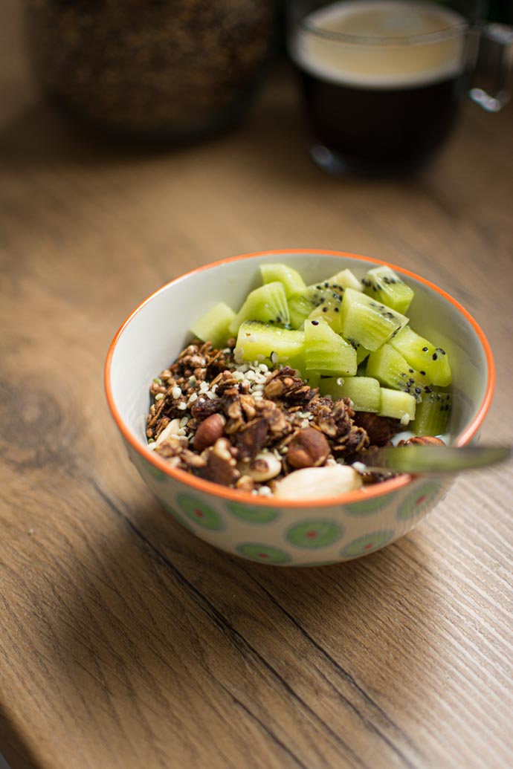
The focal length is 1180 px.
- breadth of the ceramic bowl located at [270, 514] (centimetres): 12.2
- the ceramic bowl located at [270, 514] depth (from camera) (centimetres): 37.3
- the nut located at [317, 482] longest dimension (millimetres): 29
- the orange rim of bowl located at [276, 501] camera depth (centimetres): 37.0
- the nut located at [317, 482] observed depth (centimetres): 38.8
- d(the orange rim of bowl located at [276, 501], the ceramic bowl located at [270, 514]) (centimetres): 0.6
